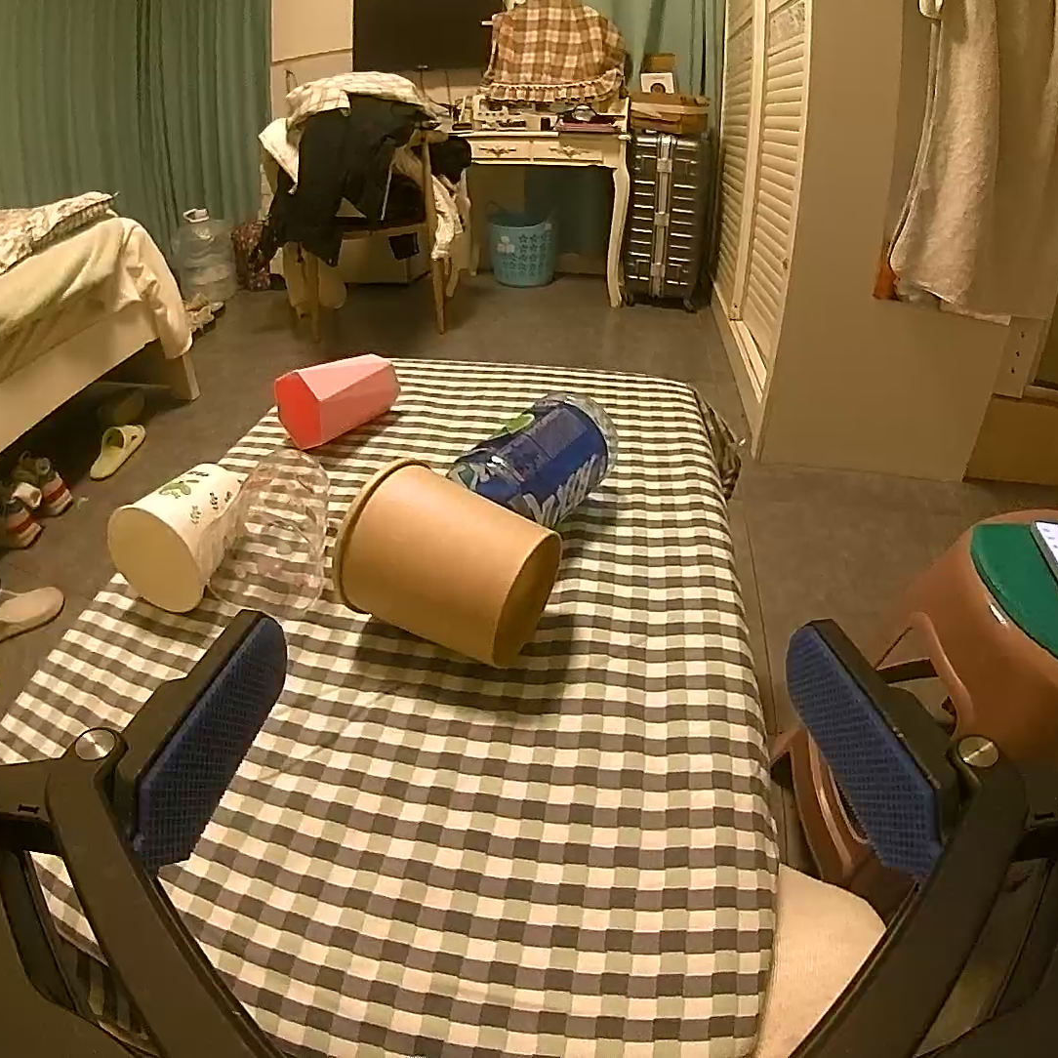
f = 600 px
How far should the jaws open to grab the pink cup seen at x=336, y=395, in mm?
58 mm
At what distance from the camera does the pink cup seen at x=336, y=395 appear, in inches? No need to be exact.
18 in
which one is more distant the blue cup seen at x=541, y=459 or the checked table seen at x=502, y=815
the blue cup
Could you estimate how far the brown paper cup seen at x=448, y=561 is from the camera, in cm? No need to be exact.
26 cm
